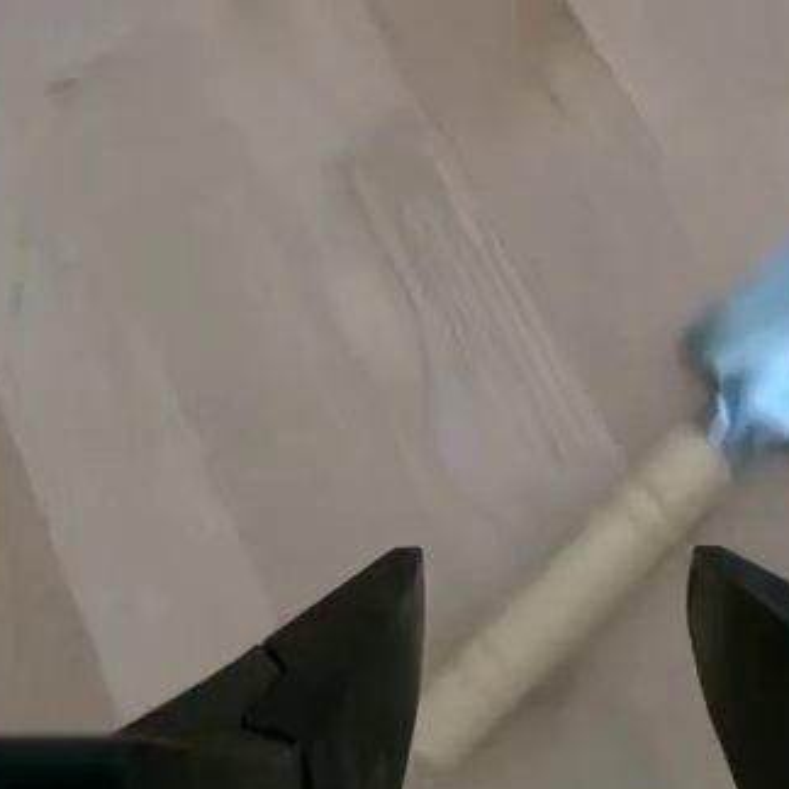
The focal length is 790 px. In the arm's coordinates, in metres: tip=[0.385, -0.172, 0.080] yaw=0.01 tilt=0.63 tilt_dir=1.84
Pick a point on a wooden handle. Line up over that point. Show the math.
Wooden handle: pixel (556, 612)
Where the gripper would land: (581, 607)
Error right in the picture ~ -0.006 m
Error up in the picture ~ -0.002 m
Picture right, in the arm's axes = (cos(yaw), sin(yaw)) = (cos(0.01), sin(0.01)) = (1.000, 0.010)
Picture up, in the arm's axes = (-sin(yaw), cos(yaw)) = (-0.010, 1.000)
Move = error right * picture right + error up * picture up = -0.006 * (1.000, 0.010) + (-0.002) * (-0.010, 1.000) = (-0.006, -0.002) m
New position = tip + move = (0.385, -0.172) + (-0.006, -0.002) = (0.379, -0.174) m
Distance to move = sqrt((-0.006)**2 + (-0.002)**2) = 0.006 m
Lined up already (within 0.02 m)? 0.006 < 0.02, so yes
